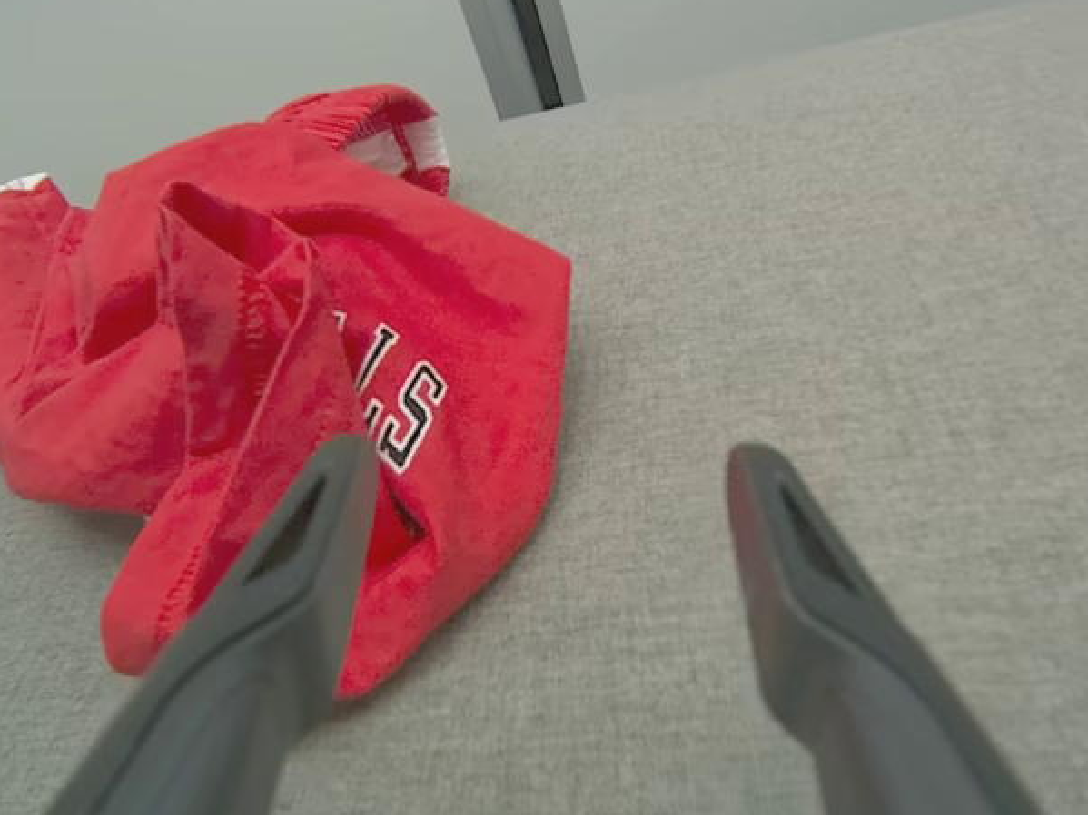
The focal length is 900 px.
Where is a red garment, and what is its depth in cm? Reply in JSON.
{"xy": [278, 302], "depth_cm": 17.6}
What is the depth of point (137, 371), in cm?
19.8
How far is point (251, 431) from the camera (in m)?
0.163
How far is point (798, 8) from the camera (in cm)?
63.4
